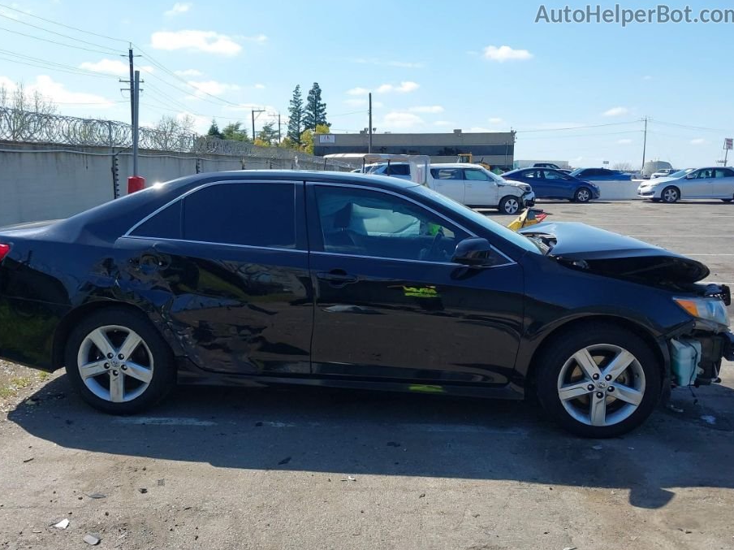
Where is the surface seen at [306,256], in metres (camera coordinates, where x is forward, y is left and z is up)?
(4.61, 0.40, 0.12)

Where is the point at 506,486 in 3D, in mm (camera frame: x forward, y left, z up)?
(3893, -773, -1173)

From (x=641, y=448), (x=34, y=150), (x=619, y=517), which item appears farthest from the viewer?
(x=34, y=150)

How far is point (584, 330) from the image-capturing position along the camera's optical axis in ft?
14.7

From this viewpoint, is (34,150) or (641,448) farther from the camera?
(34,150)

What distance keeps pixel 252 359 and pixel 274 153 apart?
27.7m

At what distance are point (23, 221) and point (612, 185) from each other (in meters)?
30.9

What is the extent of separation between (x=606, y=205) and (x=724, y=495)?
27144 mm

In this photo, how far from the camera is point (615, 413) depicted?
4.55 meters

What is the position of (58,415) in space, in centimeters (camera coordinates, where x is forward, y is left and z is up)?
(482, 214, -97)

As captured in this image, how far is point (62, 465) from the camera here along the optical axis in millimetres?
4075

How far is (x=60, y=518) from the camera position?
11.4 ft

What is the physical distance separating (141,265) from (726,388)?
4596mm

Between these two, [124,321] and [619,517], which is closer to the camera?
[619,517]

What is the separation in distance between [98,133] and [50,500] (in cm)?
1213

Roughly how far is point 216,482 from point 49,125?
10.5 m

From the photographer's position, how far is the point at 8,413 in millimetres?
4836

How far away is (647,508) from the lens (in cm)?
367

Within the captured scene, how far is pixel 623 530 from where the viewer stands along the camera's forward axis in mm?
3450

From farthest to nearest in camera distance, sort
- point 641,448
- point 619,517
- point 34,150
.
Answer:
point 34,150 → point 641,448 → point 619,517

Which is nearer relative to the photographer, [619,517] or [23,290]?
[619,517]

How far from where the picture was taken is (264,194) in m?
4.84

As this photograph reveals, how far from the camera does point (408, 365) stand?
4554 millimetres
